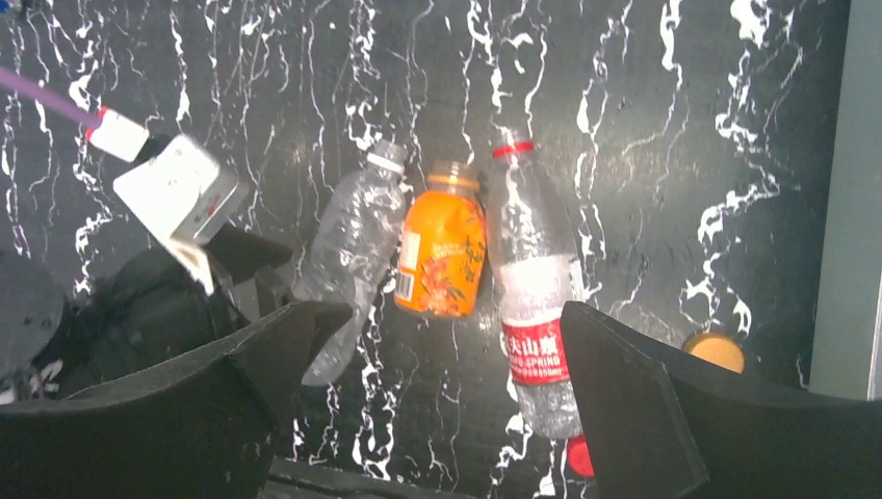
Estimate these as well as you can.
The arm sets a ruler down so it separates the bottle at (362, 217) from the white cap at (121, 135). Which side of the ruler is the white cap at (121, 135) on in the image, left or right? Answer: Left
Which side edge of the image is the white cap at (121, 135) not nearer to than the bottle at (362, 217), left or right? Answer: Right
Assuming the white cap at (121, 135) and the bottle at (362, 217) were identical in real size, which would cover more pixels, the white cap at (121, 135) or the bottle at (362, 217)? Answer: The white cap
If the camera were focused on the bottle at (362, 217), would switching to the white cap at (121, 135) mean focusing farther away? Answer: No
